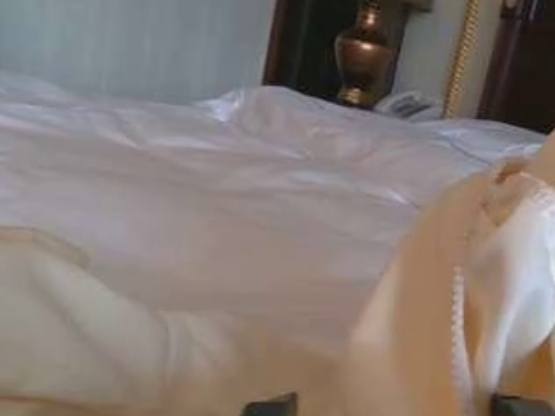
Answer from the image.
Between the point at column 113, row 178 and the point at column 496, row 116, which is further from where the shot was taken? The point at column 496, row 116.
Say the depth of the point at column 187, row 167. 86 cm.
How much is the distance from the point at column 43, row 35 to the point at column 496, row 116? 214 cm.
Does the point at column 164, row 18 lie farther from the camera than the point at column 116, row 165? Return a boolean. True
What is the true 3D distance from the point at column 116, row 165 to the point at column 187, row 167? 11 cm.
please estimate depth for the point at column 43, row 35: 332 cm.
